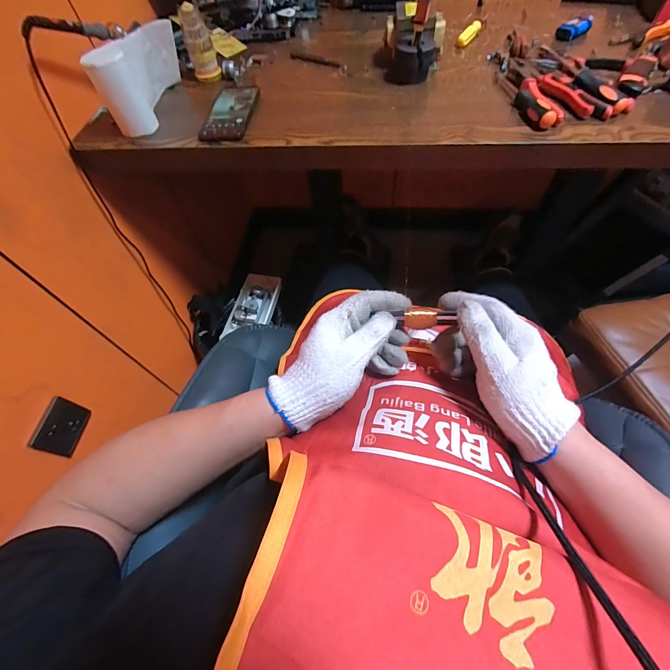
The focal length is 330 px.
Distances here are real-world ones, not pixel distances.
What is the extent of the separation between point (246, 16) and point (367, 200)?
67.3cm

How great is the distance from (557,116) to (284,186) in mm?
943

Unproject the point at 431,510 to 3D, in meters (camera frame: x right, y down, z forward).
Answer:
(0.056, 0.102, 0.193)

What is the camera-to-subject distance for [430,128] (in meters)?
0.521

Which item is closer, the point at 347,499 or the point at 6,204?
the point at 347,499

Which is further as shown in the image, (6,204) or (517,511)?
(6,204)

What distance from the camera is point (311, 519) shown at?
0.178 meters

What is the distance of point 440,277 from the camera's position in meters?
1.173

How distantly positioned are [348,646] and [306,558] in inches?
1.55

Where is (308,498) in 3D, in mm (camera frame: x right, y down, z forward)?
(-15, 90, 184)

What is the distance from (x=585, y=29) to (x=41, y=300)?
3.645ft

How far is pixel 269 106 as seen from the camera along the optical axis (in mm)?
564

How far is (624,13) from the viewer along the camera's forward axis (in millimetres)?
675

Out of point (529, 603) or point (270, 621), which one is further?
point (529, 603)

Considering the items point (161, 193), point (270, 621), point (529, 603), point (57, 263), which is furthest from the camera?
point (161, 193)

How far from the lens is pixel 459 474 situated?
24.7 centimetres

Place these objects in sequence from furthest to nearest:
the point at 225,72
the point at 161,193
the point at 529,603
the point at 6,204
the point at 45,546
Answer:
the point at 161,193 > the point at 225,72 > the point at 6,204 > the point at 45,546 > the point at 529,603

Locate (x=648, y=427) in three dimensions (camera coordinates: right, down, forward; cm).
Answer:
(43.3, 12.7, 46.1)

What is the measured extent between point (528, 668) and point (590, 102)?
26.57 inches

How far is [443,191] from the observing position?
123.3 centimetres

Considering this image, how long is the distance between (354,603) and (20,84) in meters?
0.698

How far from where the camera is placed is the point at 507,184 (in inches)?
43.87

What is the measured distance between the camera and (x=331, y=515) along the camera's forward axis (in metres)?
0.183
